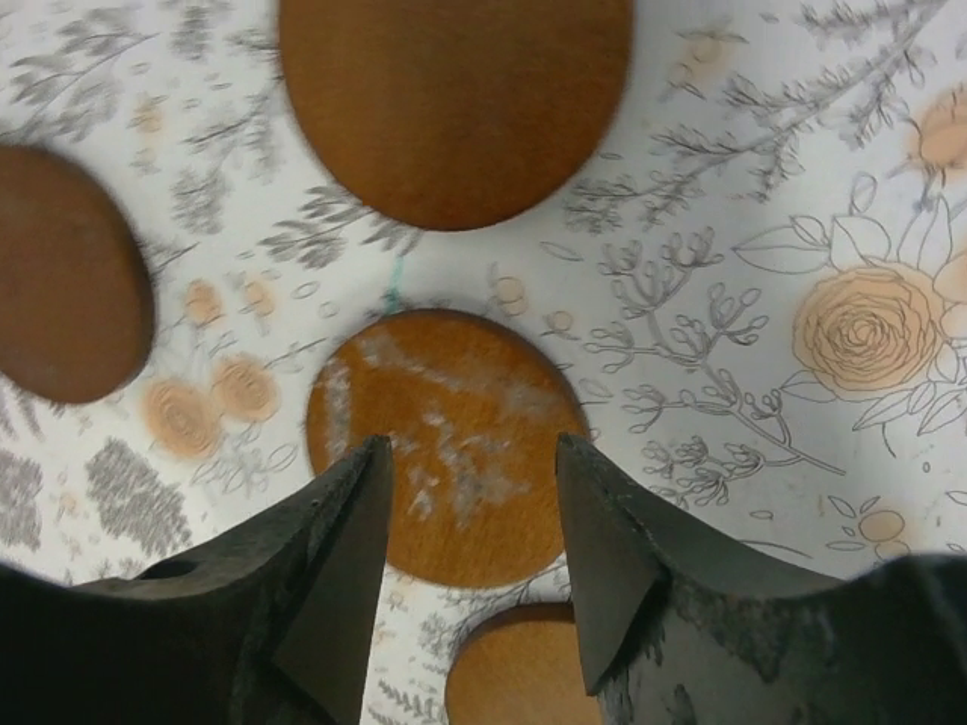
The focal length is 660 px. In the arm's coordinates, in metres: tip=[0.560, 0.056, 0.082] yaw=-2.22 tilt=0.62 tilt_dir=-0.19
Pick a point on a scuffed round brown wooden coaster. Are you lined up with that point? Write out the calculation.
Scuffed round brown wooden coaster: at (37, 257)
Going straight down, the gripper lands at: (543, 356)
Offset right in the image ~ -0.207 m
Offset up in the image ~ 0.025 m
Image right, in the arm's axes = (cos(yaw), sin(yaw)) = (cos(-2.22), sin(-2.22)) = (-0.605, -0.797)
Image up, in the arm's axes = (-sin(yaw), cos(yaw)) = (0.797, -0.605)
Move = offset right * image right + offset up * image up = -0.207 * (-0.605, -0.797) + 0.025 * (0.797, -0.605) = (0.145, 0.150) m
New position = tip + move = (0.560, 0.056) + (0.145, 0.150) = (0.705, 0.206) m
Length of the move = sqrt(0.145**2 + 0.150**2) = 0.209 m
Lined up (within 0.02 m)? 0.209 >= 0.02, so no
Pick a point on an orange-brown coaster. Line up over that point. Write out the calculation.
Orange-brown coaster: at (512, 686)
Going straight down, the gripper lands at: (543, 356)
Offset right in the image ~ -0.009 m
Offset up in the image ~ -0.141 m
Image right, in the arm's axes = (cos(yaw), sin(yaw)) = (cos(-2.22), sin(-2.22)) = (-0.605, -0.797)
Image up, in the arm's axes = (-sin(yaw), cos(yaw)) = (0.797, -0.605)
Move = offset right * image right + offset up * image up = -0.009 * (-0.605, -0.797) + (-0.141) * (0.797, -0.605) = (-0.107, 0.092) m
New position = tip + move = (0.560, 0.056) + (-0.107, 0.092) = (0.453, 0.148) m
Length of the move = sqrt((-0.107)**2 + 0.092**2) = 0.141 m
Lined up to begin with (within 0.02 m)? 0.141 >= 0.02, so no
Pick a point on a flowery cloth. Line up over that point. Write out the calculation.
Flowery cloth: at (807, 280)
Going straight down, the gripper lands at: (543, 356)
Offset right in the image ~ 0.077 m
Offset up in the image ~ 0.028 m
Image right, in the arm's axes = (cos(yaw), sin(yaw)) = (cos(-2.22), sin(-2.22)) = (-0.605, -0.797)
Image up, in the arm's axes = (-sin(yaw), cos(yaw)) = (0.797, -0.605)
Move = offset right * image right + offset up * image up = 0.077 * (-0.605, -0.797) + 0.028 * (0.797, -0.605) = (-0.024, -0.078) m
New position = tip + move = (0.560, 0.056) + (-0.024, -0.078) = (0.536, -0.022) m
Length of the move = sqrt((-0.024)**2 + (-0.078)**2) = 0.082 m
Lined up to begin with (within 0.02 m)? 0.082 >= 0.02, so no
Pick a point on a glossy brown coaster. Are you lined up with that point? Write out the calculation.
Glossy brown coaster: at (455, 97)
Going straight down, the gripper lands at: (543, 356)
Offset right in the image ~ -0.026 m
Offset up in the image ~ 0.079 m
Image right, in the arm's axes = (cos(yaw), sin(yaw)) = (cos(-2.22), sin(-2.22)) = (-0.605, -0.797)
Image up, in the arm's axes = (-sin(yaw), cos(yaw)) = (0.797, -0.605)
Move = offset right * image right + offset up * image up = -0.026 * (-0.605, -0.797) + 0.079 * (0.797, -0.605) = (0.079, -0.027) m
New position = tip + move = (0.560, 0.056) + (0.079, -0.027) = (0.639, 0.029) m
Length of the move = sqrt(0.079**2 + (-0.027)**2) = 0.083 m
Lined up (within 0.02 m)? 0.083 >= 0.02, so no
